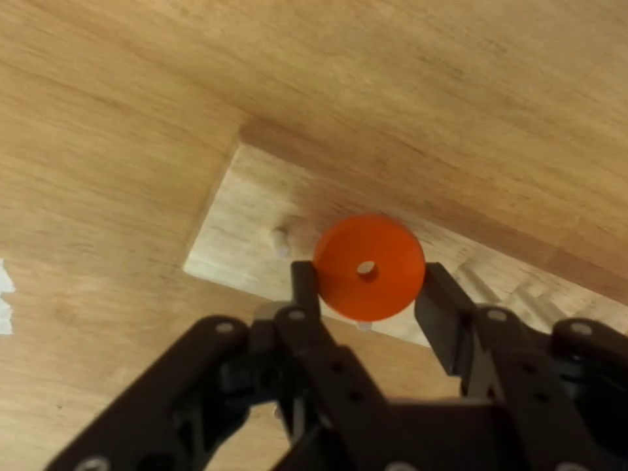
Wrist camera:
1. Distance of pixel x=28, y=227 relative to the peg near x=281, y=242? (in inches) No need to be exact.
4
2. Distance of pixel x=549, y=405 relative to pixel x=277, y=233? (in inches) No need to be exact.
5
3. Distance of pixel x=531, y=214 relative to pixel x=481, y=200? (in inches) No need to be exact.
1
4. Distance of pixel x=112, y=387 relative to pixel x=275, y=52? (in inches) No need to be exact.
6
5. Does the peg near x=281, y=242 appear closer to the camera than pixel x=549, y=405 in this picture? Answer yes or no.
No
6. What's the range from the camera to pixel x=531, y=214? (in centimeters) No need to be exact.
21
